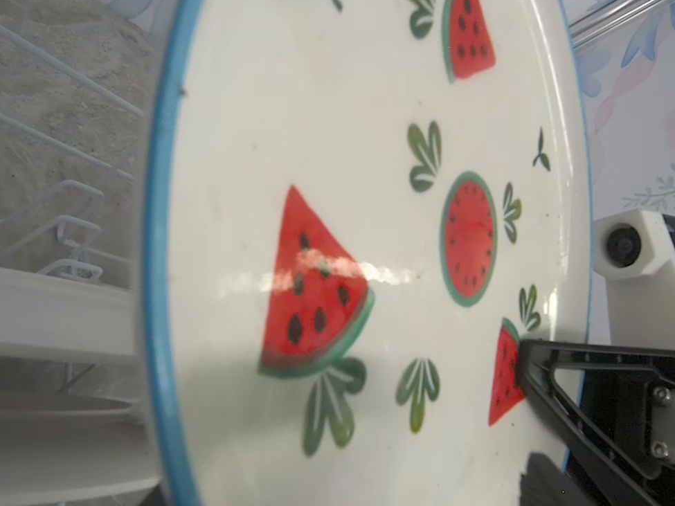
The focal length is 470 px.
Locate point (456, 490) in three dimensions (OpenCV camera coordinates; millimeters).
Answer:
(37, 68, 147)

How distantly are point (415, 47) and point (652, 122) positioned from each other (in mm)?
775

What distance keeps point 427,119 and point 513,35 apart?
0.07 m

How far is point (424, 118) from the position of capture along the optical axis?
0.424 feet

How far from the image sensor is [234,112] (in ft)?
0.26

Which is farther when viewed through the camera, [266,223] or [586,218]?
[586,218]

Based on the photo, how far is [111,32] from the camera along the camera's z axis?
19.43 inches

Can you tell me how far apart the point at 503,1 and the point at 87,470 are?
0.20m

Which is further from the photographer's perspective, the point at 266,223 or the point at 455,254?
the point at 455,254

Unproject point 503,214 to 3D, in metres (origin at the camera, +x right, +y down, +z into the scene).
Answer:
(0.062, -0.013, 0.168)

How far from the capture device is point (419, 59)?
4.96 inches

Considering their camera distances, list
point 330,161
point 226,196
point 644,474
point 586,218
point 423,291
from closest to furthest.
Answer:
point 226,196
point 330,161
point 423,291
point 644,474
point 586,218

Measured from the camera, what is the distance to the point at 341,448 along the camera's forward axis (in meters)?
0.11

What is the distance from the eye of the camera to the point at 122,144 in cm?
45.4

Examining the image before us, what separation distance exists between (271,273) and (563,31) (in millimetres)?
164

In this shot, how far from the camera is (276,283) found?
0.293ft

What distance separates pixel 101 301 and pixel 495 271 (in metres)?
0.14

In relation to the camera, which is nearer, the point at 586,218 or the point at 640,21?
the point at 586,218

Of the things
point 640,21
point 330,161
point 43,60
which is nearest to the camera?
point 330,161

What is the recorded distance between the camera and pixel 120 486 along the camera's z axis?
158mm

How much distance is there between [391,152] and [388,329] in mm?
43

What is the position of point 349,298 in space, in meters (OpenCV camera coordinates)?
(0.003, 0.009, 0.108)

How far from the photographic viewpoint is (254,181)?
8.4cm
